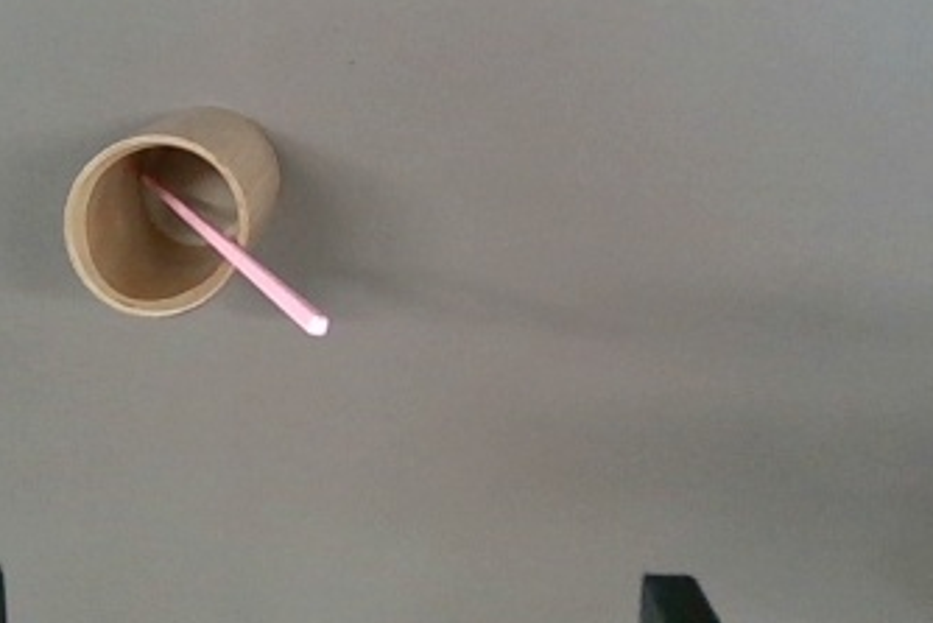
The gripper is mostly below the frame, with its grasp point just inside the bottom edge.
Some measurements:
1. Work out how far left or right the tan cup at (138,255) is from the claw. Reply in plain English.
The lateral move that lines the hand up with the tan cup at (138,255) is 5in to the left.
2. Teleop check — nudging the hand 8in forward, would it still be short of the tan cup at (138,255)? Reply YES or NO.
YES
